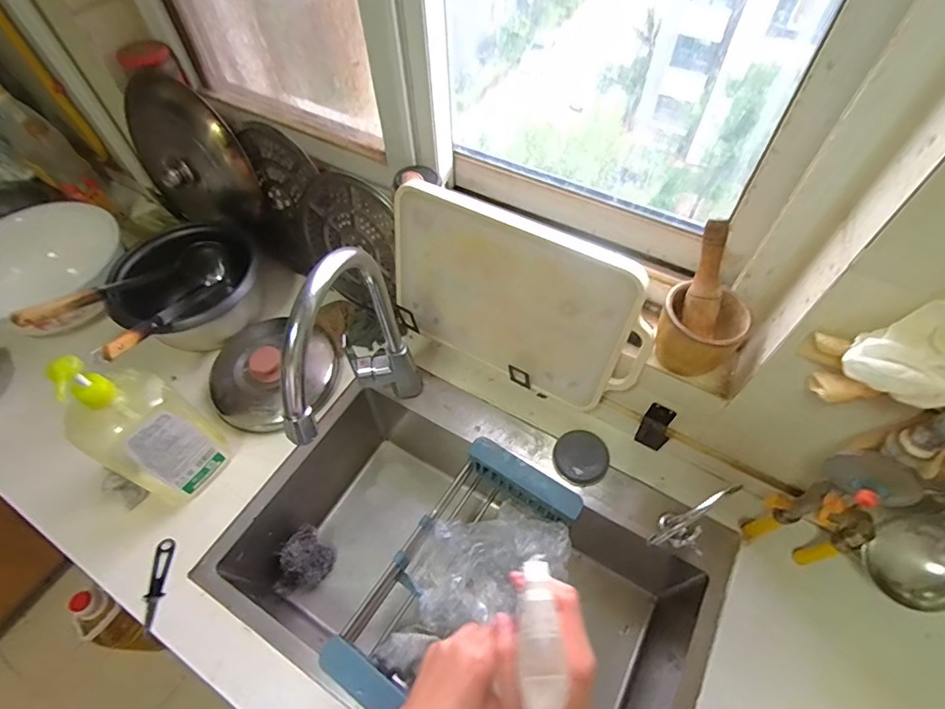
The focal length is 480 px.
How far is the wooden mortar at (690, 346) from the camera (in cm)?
62.6
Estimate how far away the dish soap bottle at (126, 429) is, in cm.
64.4
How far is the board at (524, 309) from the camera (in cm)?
70.0
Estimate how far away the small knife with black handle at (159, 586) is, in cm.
66.8
